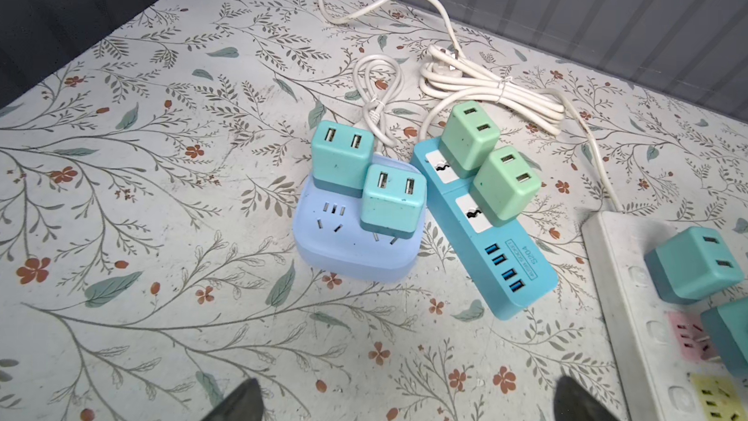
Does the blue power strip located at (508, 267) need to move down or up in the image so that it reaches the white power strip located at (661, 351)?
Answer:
Down
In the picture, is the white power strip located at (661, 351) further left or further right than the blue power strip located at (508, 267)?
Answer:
Right
